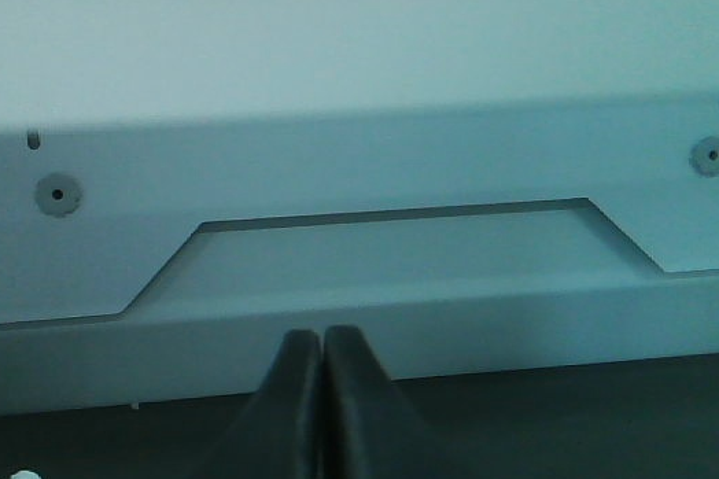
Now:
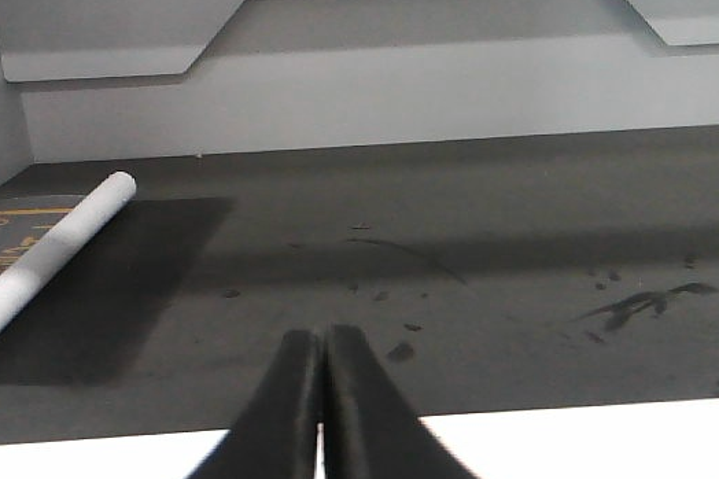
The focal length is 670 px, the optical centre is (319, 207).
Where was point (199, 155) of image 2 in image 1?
[135, 405]
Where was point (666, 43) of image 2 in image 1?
[663, 270]
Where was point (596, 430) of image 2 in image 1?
out of view
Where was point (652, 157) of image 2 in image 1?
[668, 415]
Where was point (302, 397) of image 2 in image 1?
on the gripper
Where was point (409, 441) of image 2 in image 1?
on the gripper
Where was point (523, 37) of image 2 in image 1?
[505, 265]
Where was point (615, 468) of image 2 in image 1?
out of view
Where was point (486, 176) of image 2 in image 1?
[480, 452]
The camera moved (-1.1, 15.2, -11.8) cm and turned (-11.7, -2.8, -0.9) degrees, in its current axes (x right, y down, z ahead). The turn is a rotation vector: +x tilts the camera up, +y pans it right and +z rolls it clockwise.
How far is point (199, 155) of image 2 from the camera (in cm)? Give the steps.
Same point in image 1: (135, 405)
Lens distortion: small
Corrected for the turn = (135, 405) rotated by (11.7, 2.8, 0.9) degrees = (174, 259)
Shift in y = 259 - 155 = 104 px
Pixels from centre = 259 - 207 = 52 px
Depth = (focal length × move down - pixels from centre × move ahead) / shift = (670 × 15.2 - 52 × (-11.8)) / 104 = (10184 - (-613.6)) / 104 = 10797.6 / 104 = 103.8 cm
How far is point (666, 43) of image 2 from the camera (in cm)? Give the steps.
Same point in image 1: (663, 270)
Lens distortion: small
Corrected for the turn = (663, 270) rotated by (11.7, 2.8, 0.9) degrees = (706, 138)
Shift in y = 138 - 43 = 95 px
Pixels from centre = 138 - 207 = -69 px
Depth = (focal length × move down - pixels from centre × move ahead) / shift = (670 × 15.2 - (-69) × (-11.8)) / 95 = (10184 - 814.2) / 95 = 9369.8 / 95 = 98.6 cm
